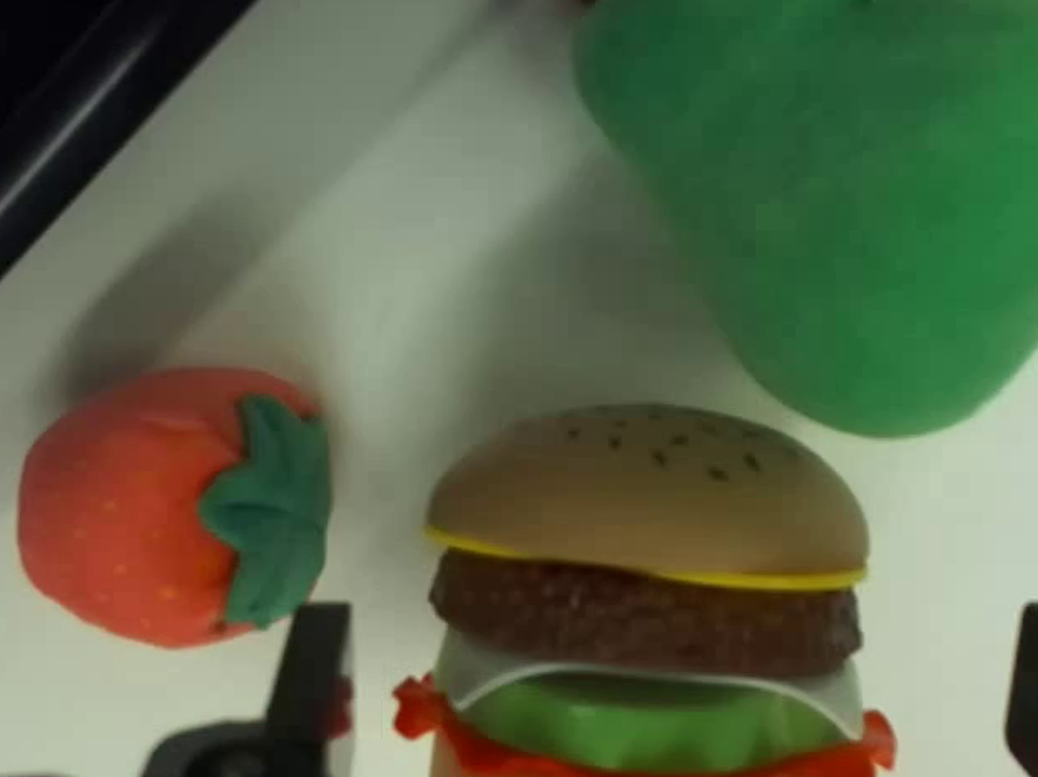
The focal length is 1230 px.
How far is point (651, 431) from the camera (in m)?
0.173
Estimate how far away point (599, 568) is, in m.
0.161
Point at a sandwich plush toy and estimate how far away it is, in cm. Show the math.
Pixel: (649, 620)
Endpoints: (445, 639), (859, 639)
Size in pixels = 859 − 445 = 414 px
Actual size ≈ 5.6 cm
Depth = focal length × actual size / size in pixels = 1230 × 5.6 / 414 = 16.6 cm
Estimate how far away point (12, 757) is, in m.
0.266
